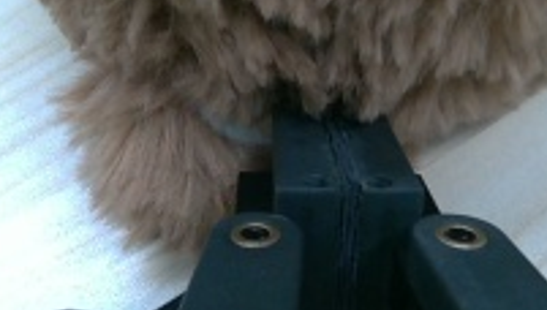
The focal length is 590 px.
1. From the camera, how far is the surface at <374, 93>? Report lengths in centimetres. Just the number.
8.7
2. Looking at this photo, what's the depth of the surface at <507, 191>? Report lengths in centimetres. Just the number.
11.9
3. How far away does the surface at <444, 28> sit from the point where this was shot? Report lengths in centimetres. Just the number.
7.8
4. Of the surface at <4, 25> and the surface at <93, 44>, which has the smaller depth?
surface at <93, 44>
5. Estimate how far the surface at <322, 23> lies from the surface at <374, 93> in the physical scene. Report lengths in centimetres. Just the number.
1.5
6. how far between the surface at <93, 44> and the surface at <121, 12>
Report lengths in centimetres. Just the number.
0.7
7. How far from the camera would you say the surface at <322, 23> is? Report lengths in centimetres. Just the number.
7.8
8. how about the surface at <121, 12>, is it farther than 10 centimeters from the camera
no
